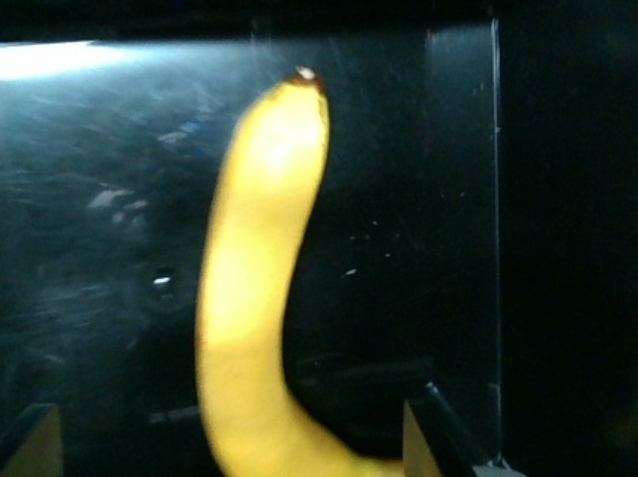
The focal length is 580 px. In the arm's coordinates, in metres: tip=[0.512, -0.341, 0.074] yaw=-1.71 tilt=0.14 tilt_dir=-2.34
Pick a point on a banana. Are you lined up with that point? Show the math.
Banana: pixel (278, 458)
Going straight down, the gripper lands at: (227, 341)
Error right in the picture: about 0.019 m
Error up in the picture: about -0.053 m
Picture right, in the arm's axes = (cos(yaw), sin(yaw)) = (cos(-1.71), sin(-1.71)) = (-0.139, -0.990)
Picture up, in the arm's axes = (-sin(yaw), cos(yaw)) = (0.990, -0.139)
Move = error right * picture right + error up * picture up = 0.019 * (-0.139, -0.990) + (-0.053) * (0.990, -0.139) = (-0.055, -0.011) m
New position = tip + move = (0.512, -0.341) + (-0.055, -0.011) = (0.457, -0.352) m
Length of the move = sqrt((-0.055)^2 + (-0.011)^2) = 0.056 m
Lined up (within 0.02 m)? 0.056 >= 0.02, so no
